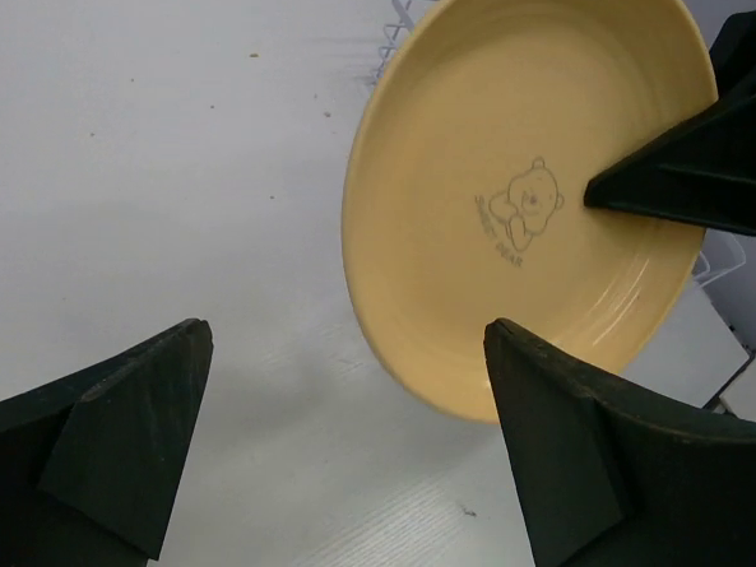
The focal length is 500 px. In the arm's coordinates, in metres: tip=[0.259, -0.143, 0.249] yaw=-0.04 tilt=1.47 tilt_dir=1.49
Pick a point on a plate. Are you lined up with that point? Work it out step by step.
Plate: pixel (555, 63)
Spot straight below the gripper: (216, 467)
Error right in the picture ≈ 0.078 m
Error up in the picture ≈ 0.122 m
Picture right, in the arm's axes = (cos(yaw), sin(yaw)) = (cos(-0.04), sin(-0.04)) = (0.999, -0.040)
Picture up, in the arm's axes = (-sin(yaw), cos(yaw)) = (0.040, 0.999)
Move = error right × picture right + error up × picture up = 0.078 × (0.999, -0.040) + 0.122 × (0.040, 0.999) = (0.083, 0.119) m
New position = tip + move = (0.259, -0.143) + (0.083, 0.119) = (0.342, -0.024) m
Length of the move = √(0.083² + 0.119²) = 0.145 m
Lined up (within 0.02 m)? 0.145 ≥ 0.02, so no
